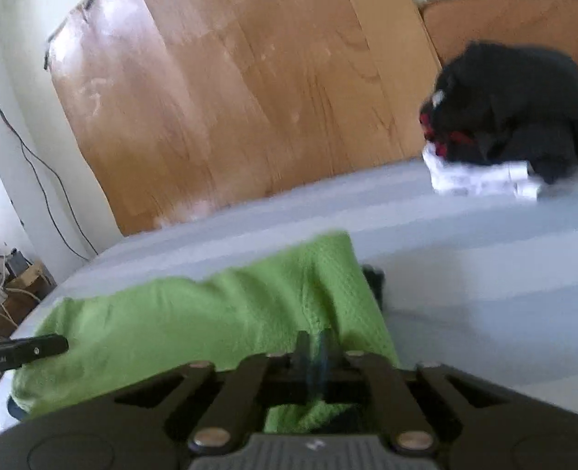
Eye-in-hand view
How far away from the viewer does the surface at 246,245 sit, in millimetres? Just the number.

403

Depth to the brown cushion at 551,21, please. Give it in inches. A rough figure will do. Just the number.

12

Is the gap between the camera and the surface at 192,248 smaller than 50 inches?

Yes

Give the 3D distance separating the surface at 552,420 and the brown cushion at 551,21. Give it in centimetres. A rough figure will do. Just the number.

55

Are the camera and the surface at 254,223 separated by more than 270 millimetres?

Yes

